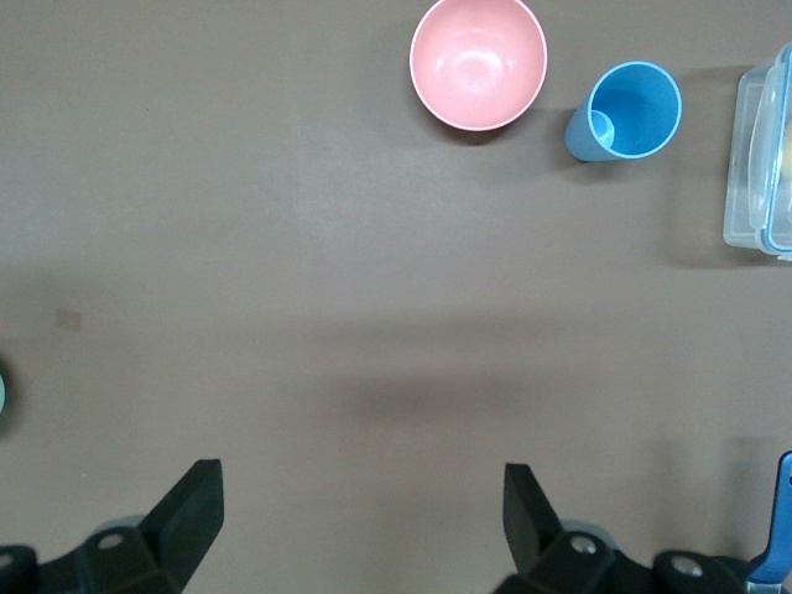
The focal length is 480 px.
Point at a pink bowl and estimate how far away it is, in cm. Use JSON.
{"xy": [479, 50], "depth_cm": 50.5}
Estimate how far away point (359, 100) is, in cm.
52.7
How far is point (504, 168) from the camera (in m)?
0.53
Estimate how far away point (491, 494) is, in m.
0.58
